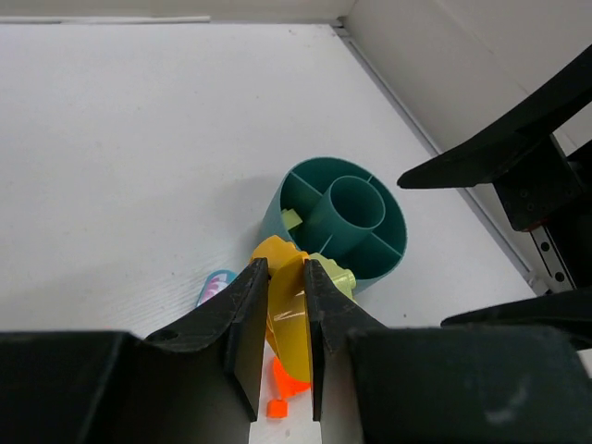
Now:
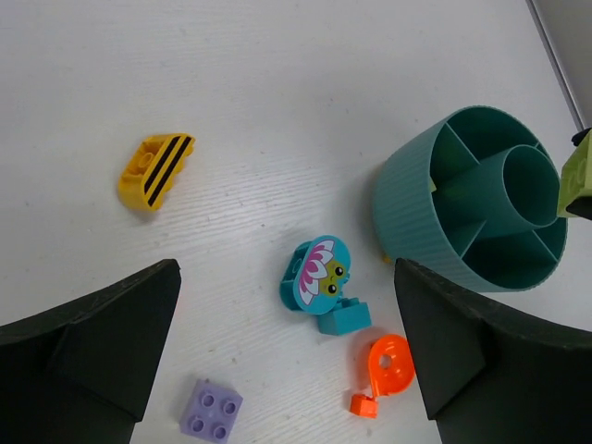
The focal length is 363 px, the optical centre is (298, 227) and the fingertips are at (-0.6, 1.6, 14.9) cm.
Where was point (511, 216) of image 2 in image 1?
[346, 227]
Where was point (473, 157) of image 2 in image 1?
[317, 192]
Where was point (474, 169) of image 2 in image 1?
[318, 200]
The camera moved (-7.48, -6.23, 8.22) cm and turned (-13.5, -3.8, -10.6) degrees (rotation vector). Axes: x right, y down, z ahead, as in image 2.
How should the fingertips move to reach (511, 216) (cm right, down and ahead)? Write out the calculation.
In image 1: (346, 227)
Lens distortion: small
Corrected for the turn = (346, 227) rotated by (13.5, 3.8, 10.6) degrees = (380, 151)
Parallax in x = 380 - 511 = -131 px
Pixels from centre = 380 - 298 = 82 px
Depth = (focal length * move right - pixels from centre * move ahead) / parallax = (363 * (-7.48) - 82 * 8.22) / (-131) = (-2715.24 - 674.04) / (-131) = -3389.28 / (-131) = 25.9 cm
Right of the camera = (x - centre x) * depth / focal length = (511 - 298) * 25.9 / 363 = 15.2 cm
Down from the camera = (y - centre y) * depth / focal length = (216 - 227) * 25.9 / 363 = -0.8 cm
From the fingertips = (right, down, depth) - fingertips = (15.2, -0.8, 25.9) - (-0.6, 1.6, 14.9) = (15.8, -2.4, 11.0) cm
Would the fingertips close on that exact spot? no
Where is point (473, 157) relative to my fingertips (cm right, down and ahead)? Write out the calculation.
In image 1: (317, 192)
Lens distortion: small
Corrected for the turn = (317, 192) rotated by (13.5, 3.8, 10.6) degrees = (358, 109)
Parallax in x = 358 - 473 = -115 px
Pixels from centre = 358 - 298 = 60 px
Depth = (focal length * move right - pixels from centre * move ahead) / parallax = (363 * (-7.48) - 60 * 8.22) / (-115) = (-2715.24 - 493.2) / (-115) = -3208.44 / (-115) = 27.9 cm
Right of the camera = (x - centre x) * depth / focal length = (473 - 298) * 27.9 / 363 = 13.5 cm
Down from the camera = (y - centre y) * depth / focal length = (157 - 227) * 27.9 / 363 = -5.4 cm
From the fingertips = (right, down, depth) - fingertips = (13.5, -5.4, 27.9) - (-0.6, 1.6, 14.9) = (14.1, -7.0, 13.0) cm
Would the fingertips close on that exact spot? no
